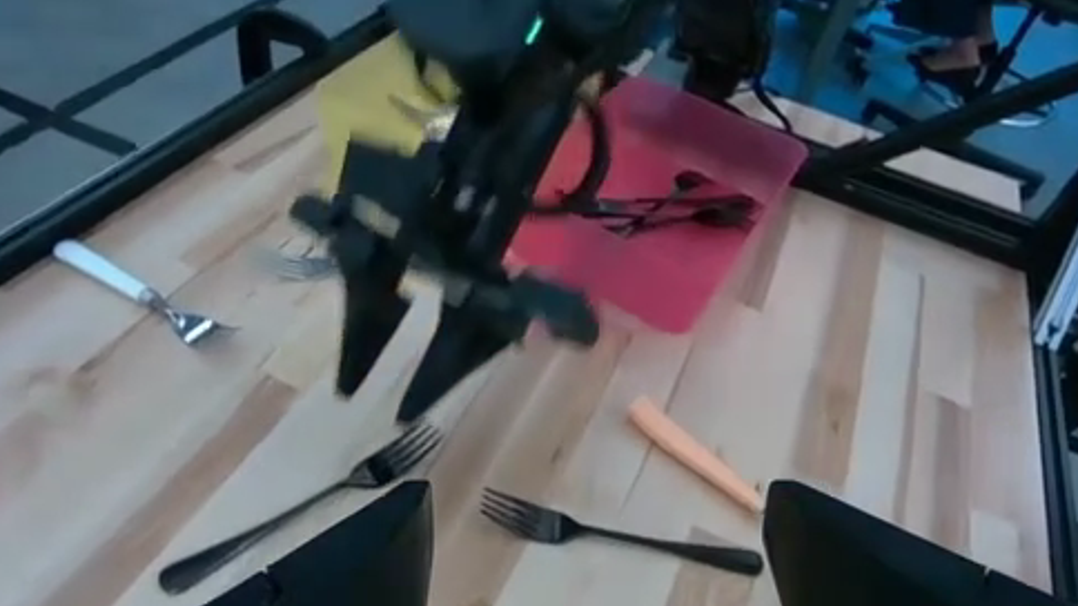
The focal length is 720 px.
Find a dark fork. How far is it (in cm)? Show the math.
Location: (179, 573)
Endpoints: (165, 589), (440, 433)
Size in the image = sqrt((440 - 165)^2 + (589 - 433)^2) = 316 px
Real size: about 17.8 cm
Distance = focal length * real size / size in the image = 720 * 17.8 / 316 = 40.6 cm
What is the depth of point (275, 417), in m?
0.458
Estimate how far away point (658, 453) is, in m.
0.488
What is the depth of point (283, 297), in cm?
52.7
